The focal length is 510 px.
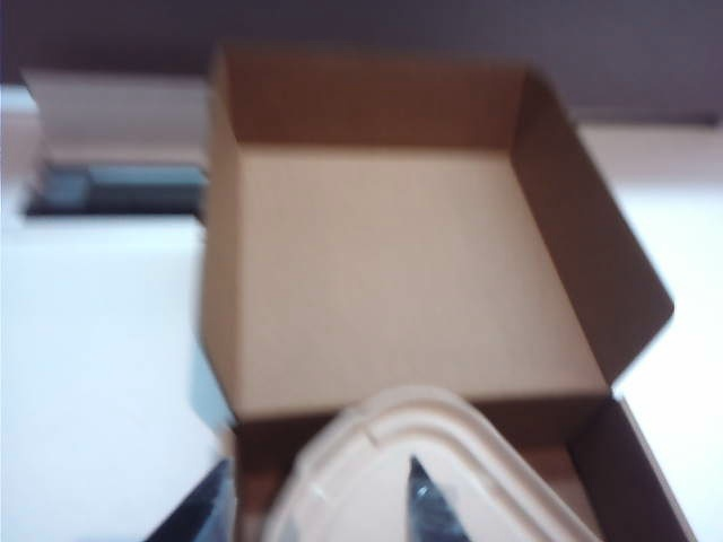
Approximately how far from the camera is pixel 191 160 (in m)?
0.445

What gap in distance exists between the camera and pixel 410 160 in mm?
363

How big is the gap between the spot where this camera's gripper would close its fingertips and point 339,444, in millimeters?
143

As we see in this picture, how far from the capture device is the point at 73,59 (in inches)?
16.03

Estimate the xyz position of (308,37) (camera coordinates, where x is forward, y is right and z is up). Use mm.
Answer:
(415, -50, 189)

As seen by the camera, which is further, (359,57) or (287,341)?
(359,57)

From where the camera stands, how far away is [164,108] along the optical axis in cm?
42.2

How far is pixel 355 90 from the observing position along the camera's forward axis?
1.098ft

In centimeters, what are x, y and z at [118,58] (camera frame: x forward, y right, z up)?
(41.0, -20.1, 17.1)

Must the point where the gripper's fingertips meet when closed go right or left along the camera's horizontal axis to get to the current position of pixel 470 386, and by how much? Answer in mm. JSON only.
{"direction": "right", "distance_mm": 61}

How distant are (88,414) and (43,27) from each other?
29.7 cm

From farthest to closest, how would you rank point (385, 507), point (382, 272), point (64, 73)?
point (64, 73) → point (382, 272) → point (385, 507)

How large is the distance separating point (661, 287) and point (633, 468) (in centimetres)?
9.4

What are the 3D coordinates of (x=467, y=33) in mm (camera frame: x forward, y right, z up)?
(436, 81, 202)

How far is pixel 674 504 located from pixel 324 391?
175 mm

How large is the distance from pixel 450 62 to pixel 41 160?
0.337m

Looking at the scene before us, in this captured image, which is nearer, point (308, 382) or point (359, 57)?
point (308, 382)

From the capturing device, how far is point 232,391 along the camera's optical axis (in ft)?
0.794

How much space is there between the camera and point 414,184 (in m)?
0.351

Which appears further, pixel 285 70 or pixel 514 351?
pixel 285 70

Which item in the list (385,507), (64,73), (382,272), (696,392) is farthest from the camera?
(64,73)

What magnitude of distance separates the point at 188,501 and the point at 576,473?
279 mm

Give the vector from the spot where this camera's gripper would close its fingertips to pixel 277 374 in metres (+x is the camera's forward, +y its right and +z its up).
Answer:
(0.162, -0.038, -0.013)

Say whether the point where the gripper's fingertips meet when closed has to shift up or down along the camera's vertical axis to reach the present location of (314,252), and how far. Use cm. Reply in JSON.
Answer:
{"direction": "up", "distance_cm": 5.0}

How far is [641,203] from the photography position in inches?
19.02

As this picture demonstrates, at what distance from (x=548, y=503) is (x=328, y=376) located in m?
0.121

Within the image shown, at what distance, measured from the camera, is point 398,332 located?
285 mm
